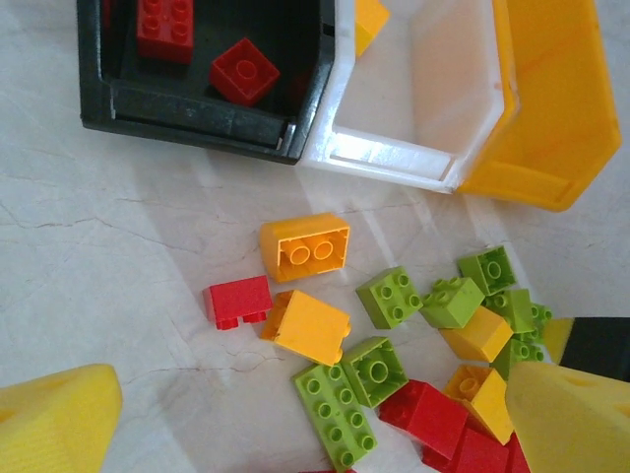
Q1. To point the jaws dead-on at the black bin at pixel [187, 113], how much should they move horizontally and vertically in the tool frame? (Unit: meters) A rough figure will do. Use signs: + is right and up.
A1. -0.07, 0.04

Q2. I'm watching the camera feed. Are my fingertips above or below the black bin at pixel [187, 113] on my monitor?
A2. Below

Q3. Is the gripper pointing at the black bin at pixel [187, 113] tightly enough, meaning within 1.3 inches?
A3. No

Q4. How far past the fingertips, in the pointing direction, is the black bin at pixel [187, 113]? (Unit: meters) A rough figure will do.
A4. 0.15

